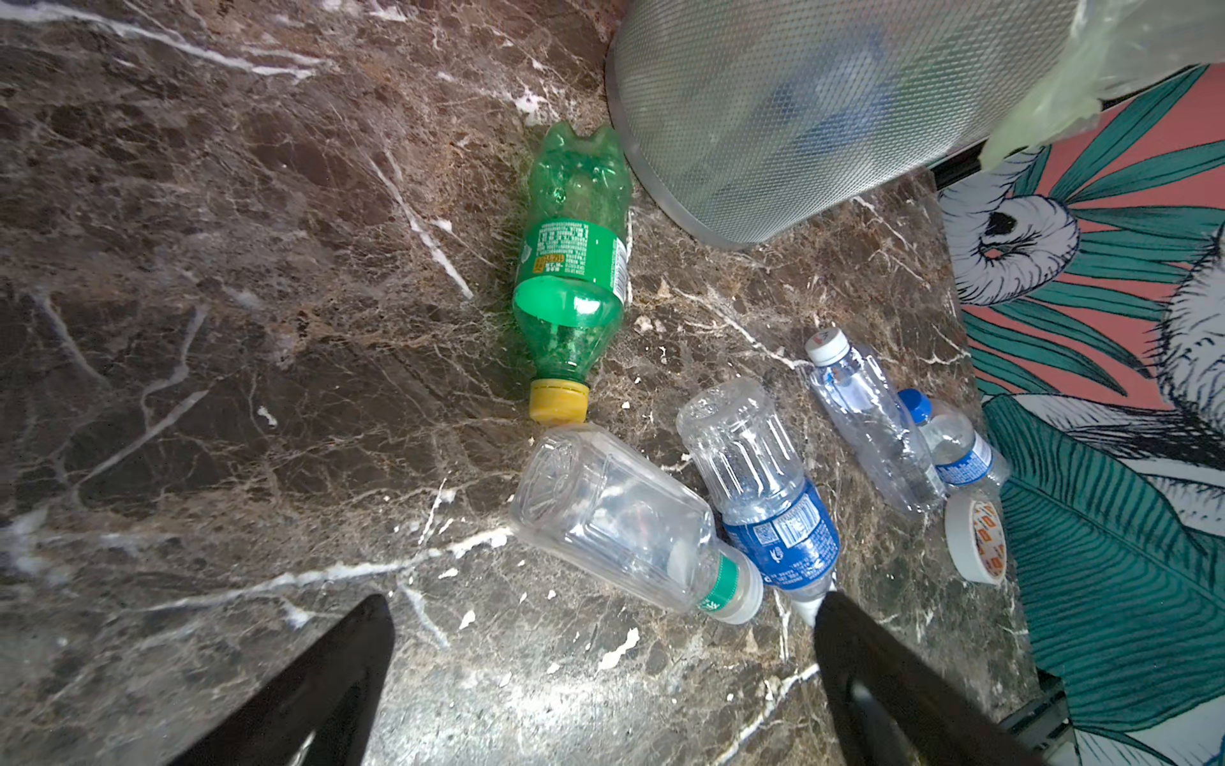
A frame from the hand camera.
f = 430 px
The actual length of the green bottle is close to 0.152 meters.
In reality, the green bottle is 0.058 meters wide.
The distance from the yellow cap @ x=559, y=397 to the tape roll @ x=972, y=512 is 0.530 meters.
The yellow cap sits 0.213 meters from the camera.
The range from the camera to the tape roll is 0.480 meters.
